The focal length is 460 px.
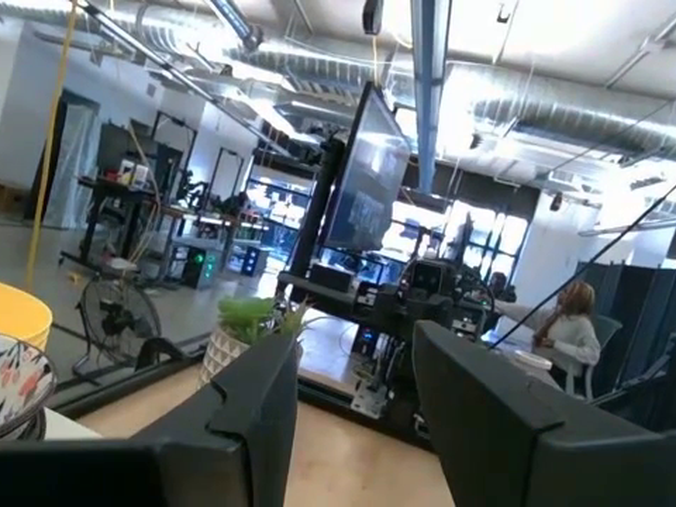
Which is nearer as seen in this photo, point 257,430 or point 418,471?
point 257,430

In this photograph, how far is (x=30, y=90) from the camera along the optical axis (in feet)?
15.710

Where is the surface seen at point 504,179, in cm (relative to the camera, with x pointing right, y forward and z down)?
(184.4, 519.8, -82.2)

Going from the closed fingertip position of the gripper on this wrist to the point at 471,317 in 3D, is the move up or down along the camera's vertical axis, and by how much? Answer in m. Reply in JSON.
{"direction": "down", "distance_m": 0.064}

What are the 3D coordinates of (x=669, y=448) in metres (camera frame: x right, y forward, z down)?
(0.028, 0.041, 0.017)

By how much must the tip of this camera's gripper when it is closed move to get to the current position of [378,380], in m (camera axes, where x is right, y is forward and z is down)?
(0.066, 0.693, 0.203)

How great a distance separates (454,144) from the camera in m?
5.013

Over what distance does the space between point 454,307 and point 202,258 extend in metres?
4.332

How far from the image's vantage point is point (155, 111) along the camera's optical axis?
5.082 meters

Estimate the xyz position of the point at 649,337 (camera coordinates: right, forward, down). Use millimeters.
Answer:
(2620, 3976, 707)

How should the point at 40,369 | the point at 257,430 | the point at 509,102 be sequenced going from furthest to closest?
the point at 509,102 > the point at 40,369 > the point at 257,430

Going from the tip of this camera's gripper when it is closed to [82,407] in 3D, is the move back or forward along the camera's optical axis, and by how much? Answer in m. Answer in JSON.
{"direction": "forward", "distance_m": 0.415}

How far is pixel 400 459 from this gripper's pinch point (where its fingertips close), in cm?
63.5

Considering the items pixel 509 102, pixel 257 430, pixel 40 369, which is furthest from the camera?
pixel 509 102

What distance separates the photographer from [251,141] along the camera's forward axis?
5276mm

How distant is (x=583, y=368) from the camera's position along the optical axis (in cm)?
252.2

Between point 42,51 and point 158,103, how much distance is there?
4.407 feet

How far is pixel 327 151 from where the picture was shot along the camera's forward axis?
1257mm

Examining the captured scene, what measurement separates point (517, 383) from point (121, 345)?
268.7 cm

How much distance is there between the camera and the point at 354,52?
4056mm

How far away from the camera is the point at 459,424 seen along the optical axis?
8.2 centimetres

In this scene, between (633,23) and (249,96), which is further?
(249,96)

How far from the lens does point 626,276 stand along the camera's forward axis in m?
4.372

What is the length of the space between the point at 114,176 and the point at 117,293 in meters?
1.972

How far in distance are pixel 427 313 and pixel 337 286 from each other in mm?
567

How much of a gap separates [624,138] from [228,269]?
3.911 metres

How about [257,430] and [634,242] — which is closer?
[257,430]
